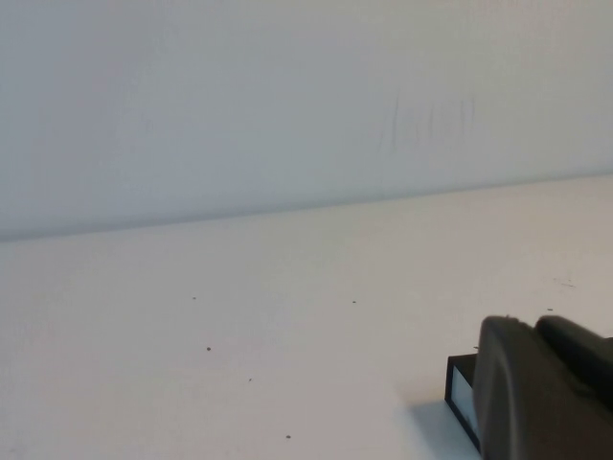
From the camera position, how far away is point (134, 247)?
0.640m

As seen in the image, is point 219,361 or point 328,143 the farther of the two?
point 328,143

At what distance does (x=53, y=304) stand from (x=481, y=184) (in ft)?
1.763

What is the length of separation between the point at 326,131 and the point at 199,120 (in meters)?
0.149

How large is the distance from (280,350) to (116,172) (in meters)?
0.330

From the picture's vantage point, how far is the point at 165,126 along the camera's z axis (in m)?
0.647

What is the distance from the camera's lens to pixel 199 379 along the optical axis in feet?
1.366

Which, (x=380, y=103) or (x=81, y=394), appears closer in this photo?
(x=81, y=394)

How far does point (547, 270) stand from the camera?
1.789 ft

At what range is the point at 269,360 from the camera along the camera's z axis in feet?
1.421

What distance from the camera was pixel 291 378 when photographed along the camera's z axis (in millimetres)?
413

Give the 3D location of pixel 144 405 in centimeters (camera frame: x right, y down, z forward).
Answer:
(-10.7, 11.3, 39.2)

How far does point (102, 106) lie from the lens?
0.623 m

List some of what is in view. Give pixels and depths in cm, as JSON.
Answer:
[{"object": "case", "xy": [462, 397], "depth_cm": 36.1}]

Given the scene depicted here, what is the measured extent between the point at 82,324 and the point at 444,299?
311 mm

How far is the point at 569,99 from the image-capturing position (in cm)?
74.4

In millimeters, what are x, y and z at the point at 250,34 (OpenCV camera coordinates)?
(-56, -217, 622)
